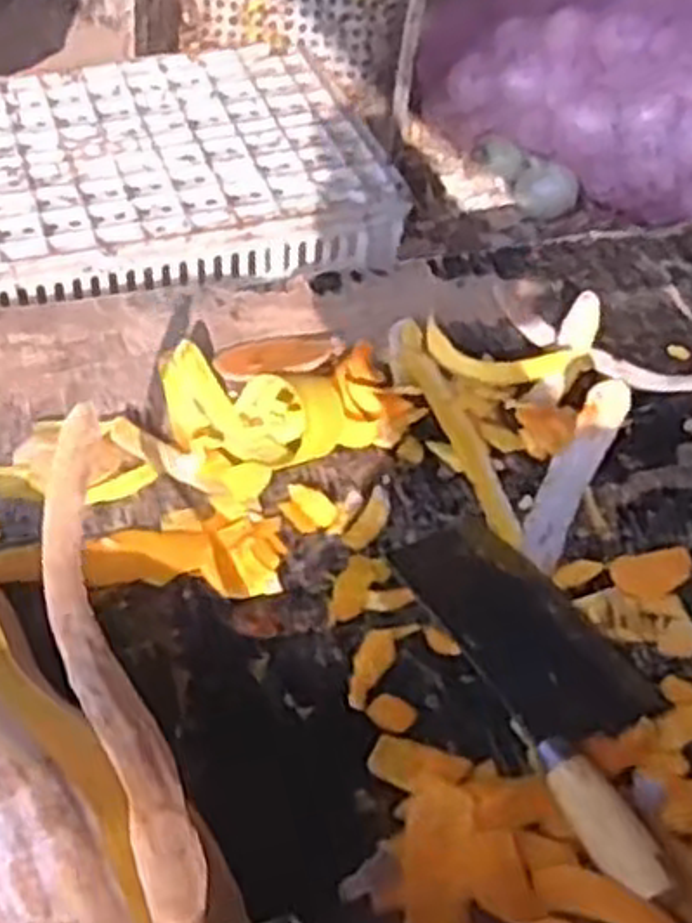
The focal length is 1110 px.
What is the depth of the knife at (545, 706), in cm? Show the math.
Edge pixels: (431, 532), (674, 889)
Real size across the line of sight ≈ 25.1 cm
Apparent size = √((674 − 431)² + (889 − 532)²) = 432 px
Distance from the camera = focal length × real size ÷ apparent size = 1110 × 25.1 ÷ 432 = 64.5 cm
